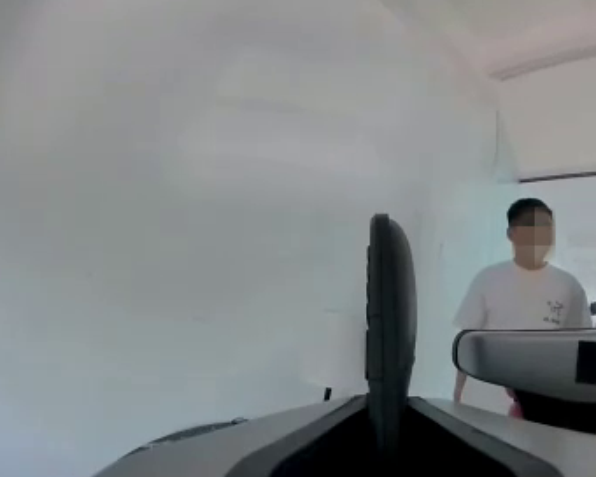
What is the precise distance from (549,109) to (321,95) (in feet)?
6.815

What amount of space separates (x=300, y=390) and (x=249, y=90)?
0.925 m

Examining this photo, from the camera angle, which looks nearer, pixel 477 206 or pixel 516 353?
pixel 516 353

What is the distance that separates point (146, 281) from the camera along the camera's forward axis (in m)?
0.639

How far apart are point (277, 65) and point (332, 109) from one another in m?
0.232

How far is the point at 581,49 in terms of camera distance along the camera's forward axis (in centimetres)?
110.5

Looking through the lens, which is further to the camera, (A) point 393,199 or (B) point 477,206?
(B) point 477,206

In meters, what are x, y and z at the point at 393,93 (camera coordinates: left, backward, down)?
(-0.381, -1.045, -0.649)

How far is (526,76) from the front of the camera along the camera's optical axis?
160.4 cm

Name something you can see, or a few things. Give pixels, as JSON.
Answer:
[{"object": "black remote control", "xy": [390, 325]}]

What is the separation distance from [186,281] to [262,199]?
297 mm

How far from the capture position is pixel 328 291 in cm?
85.4

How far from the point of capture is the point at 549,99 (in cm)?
143.6

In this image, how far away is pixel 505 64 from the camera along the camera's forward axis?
1.627 metres

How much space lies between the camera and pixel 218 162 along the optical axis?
72.9 cm

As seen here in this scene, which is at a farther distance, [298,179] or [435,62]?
[435,62]

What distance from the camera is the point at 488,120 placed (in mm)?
1496

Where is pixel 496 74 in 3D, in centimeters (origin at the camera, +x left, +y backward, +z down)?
(-164.7, -174.4, -156.6)
